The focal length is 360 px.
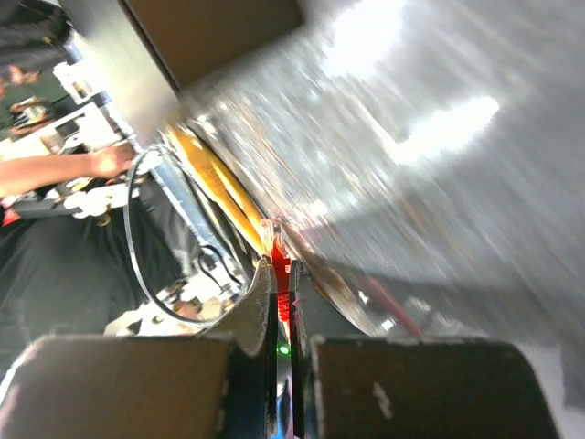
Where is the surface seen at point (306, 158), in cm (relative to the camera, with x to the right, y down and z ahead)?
(0.4, -1.6, 9.1)

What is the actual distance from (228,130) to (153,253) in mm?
831

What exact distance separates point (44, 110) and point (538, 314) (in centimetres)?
428.5

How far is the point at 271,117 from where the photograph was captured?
3.72 inches

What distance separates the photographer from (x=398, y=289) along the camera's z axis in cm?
9.2

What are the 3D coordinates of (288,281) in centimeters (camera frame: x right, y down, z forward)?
(-0.1, 2.0, 11.6)

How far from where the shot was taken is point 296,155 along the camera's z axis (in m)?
0.096

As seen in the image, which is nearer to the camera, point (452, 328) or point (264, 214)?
point (452, 328)

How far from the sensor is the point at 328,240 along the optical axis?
0.378 ft

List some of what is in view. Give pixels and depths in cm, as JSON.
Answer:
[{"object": "red plug", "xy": [284, 274], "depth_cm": 12.3}]

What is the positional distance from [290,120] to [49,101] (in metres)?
4.265

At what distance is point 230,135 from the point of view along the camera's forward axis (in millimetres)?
137

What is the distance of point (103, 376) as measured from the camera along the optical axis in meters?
0.032

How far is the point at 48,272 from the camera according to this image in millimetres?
799

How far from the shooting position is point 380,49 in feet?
0.162

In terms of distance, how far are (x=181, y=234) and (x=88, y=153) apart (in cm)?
31.9

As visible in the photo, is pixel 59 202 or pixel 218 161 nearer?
pixel 218 161

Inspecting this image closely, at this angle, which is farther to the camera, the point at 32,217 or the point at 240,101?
the point at 32,217
